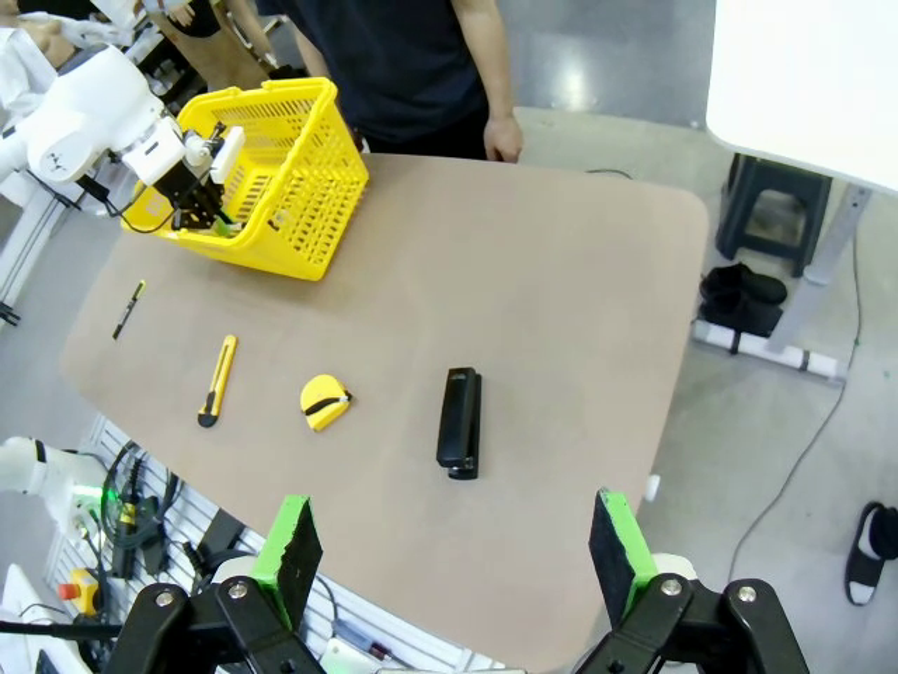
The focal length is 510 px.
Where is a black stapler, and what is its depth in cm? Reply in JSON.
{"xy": [459, 421], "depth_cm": 52.5}
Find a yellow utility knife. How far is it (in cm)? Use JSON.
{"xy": [206, 417], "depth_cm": 68.4}
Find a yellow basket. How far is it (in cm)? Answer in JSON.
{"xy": [295, 186], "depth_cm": 61.2}
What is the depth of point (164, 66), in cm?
235.0
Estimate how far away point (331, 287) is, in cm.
71.0
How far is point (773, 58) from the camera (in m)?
0.641
